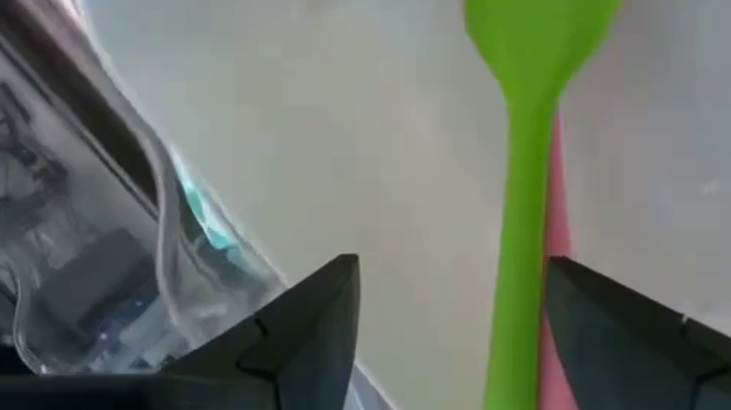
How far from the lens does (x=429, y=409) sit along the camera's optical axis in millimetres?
143

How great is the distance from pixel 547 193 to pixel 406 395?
0.071 meters

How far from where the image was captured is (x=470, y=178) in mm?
171

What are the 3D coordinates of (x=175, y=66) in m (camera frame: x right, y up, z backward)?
(-0.044, 0.033, -0.118)

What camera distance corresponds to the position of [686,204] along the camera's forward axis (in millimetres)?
140

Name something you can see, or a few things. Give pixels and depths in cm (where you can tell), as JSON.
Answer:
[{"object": "green spatula", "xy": [534, 93], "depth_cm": 10.6}, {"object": "pink utensil", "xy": [563, 223]}]

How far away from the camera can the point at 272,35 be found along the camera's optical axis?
137 millimetres

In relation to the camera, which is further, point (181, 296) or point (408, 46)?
point (181, 296)

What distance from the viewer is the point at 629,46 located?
124 millimetres

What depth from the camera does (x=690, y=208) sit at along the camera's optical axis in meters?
0.140

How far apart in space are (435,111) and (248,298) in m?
0.181

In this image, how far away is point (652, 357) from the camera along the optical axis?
0.064 m

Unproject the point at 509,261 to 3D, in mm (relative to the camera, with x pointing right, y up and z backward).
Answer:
(34, -13, -113)

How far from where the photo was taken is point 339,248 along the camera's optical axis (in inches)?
5.38

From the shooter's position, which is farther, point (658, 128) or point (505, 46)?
point (658, 128)

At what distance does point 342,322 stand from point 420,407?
67 mm

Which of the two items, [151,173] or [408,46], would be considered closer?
[408,46]

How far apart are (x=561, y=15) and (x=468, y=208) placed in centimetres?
8.2
